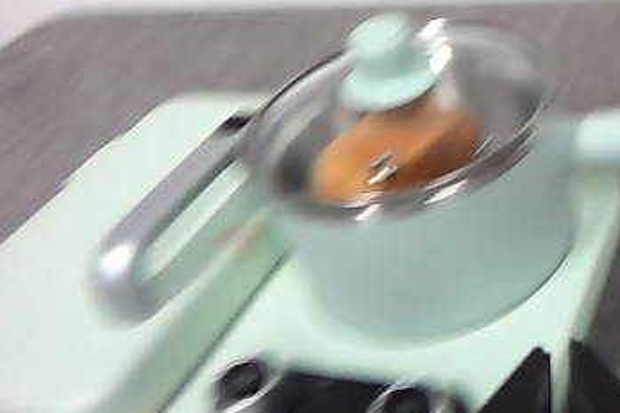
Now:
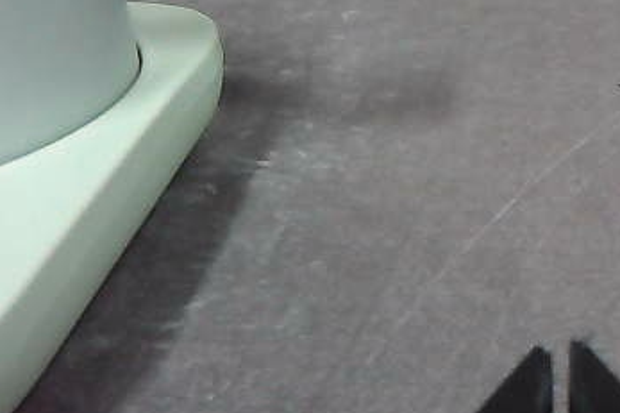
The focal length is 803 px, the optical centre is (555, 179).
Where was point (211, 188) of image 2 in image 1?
[617, 300]
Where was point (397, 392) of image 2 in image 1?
out of view
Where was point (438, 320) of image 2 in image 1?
out of view
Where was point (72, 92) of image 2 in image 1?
[541, 261]
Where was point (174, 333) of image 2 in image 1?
out of view
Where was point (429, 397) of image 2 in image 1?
out of view
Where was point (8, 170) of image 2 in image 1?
[507, 321]
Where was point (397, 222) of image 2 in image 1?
out of view
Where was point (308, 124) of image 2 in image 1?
out of view
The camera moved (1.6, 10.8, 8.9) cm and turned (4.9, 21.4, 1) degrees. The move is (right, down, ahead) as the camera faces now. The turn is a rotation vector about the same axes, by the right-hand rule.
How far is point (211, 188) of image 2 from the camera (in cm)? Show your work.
Match in image 1: (617, 300)
Lens distortion: small
Without the rotation = (617, 300) rotated by (-4.9, -21.4, -1) degrees = (311, 380)
Shift in y = 380 - 188 = 192 px
Pixels from centre = 380 - 179 = 201 px
Depth = (focal length * move down - pixels from centre * move ahead) / shift = (803 * 10.8 - 201 * 8.9) / 192 = (8672.4 - 1788.9) / 192 = 6883.5 / 192 = 35.9 cm
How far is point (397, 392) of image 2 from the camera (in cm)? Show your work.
Match in image 1: out of view, so can't triangulate
Depth ~ 26.5 cm
